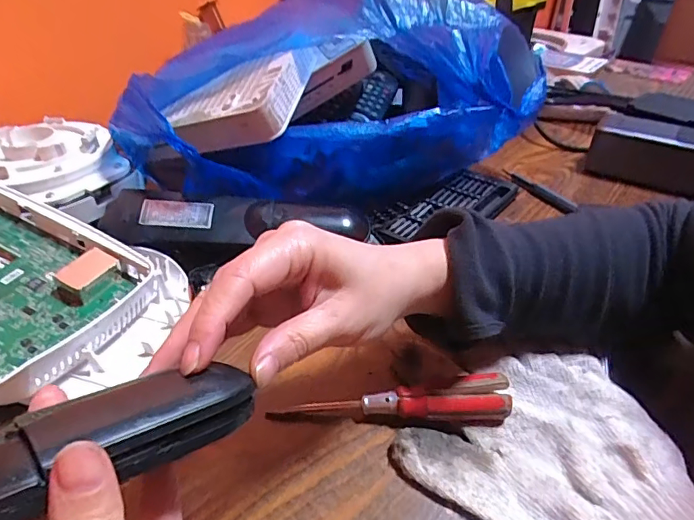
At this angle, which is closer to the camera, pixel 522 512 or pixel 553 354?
pixel 522 512

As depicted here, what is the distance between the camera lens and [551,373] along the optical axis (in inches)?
11.93

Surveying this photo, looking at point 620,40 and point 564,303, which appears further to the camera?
point 620,40

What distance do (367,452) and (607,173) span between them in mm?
415

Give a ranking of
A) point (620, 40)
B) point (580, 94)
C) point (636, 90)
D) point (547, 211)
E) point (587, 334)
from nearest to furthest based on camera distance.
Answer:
point (587, 334) < point (547, 211) < point (580, 94) < point (636, 90) < point (620, 40)

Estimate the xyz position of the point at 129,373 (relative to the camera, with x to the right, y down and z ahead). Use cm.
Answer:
(-14.2, 7.4, 32.2)

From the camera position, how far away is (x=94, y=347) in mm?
319

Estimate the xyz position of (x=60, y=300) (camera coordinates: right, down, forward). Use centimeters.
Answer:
(-19.5, 2.8, 34.1)

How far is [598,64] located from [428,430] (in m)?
0.757

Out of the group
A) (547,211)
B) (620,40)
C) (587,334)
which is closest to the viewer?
(587,334)

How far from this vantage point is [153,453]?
0.509 ft

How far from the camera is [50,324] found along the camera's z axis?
32.6 cm

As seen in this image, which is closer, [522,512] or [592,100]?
[522,512]

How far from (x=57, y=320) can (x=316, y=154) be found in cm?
23.9

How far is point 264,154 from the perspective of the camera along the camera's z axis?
44.5 cm

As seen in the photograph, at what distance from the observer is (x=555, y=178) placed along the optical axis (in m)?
0.534

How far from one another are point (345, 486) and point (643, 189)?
434 mm

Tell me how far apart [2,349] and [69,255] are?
8.8 cm

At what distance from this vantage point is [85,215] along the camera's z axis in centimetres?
42.7

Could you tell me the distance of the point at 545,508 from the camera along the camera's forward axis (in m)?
0.238

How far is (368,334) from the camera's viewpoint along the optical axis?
0.236 m

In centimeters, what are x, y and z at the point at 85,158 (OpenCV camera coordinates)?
(-22.8, -8.8, 44.5)

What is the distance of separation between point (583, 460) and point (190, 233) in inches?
11.90
